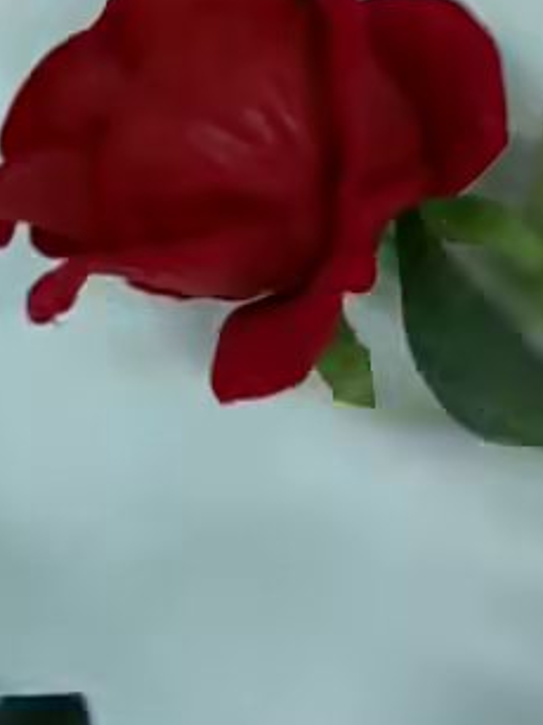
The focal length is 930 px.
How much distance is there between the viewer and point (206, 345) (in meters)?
0.216

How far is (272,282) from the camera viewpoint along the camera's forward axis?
0.156m

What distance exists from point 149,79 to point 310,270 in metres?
0.040

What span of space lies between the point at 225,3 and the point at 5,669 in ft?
0.591

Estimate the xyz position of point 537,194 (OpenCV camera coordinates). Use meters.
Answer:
(0.053, -0.033, 0.179)

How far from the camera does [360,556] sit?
0.218m

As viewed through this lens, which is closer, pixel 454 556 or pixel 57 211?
pixel 57 211

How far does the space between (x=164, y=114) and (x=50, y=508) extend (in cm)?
12.3

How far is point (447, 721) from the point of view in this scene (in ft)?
0.731

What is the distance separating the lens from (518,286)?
0.620 ft

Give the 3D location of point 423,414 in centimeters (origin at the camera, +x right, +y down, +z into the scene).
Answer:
(3.4, 1.1, 20.7)

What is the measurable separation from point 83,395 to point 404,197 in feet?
0.348

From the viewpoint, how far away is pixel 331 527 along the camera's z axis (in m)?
0.219

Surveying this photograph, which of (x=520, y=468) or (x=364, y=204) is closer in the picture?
(x=364, y=204)

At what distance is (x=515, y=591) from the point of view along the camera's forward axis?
0.692 ft

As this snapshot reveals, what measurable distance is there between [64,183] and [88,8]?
0.226 feet

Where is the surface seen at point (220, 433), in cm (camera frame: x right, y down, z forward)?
(-1.1, 1.6, 22.0)

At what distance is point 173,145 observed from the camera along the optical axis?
14.6 cm

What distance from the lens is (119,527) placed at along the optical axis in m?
0.233

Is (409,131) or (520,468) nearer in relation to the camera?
(409,131)
